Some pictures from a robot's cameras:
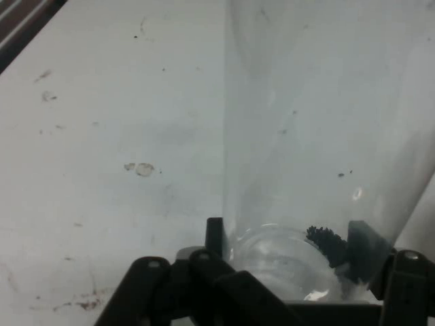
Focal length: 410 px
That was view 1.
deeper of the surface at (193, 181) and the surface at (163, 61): the surface at (163, 61)
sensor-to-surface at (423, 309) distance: 10.4 cm
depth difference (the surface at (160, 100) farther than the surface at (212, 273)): 21.0 cm
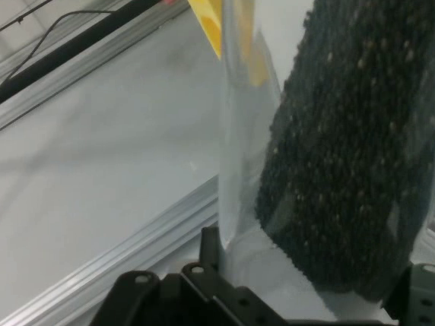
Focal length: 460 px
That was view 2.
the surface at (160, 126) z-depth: 145.0 cm
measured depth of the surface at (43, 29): 367.3 cm
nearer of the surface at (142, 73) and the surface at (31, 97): the surface at (142, 73)
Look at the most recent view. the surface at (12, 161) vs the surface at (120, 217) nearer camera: the surface at (120, 217)
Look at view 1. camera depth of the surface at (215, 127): 30.4 cm
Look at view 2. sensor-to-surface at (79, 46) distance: 66.4 cm
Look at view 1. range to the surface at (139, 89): 34.5 cm
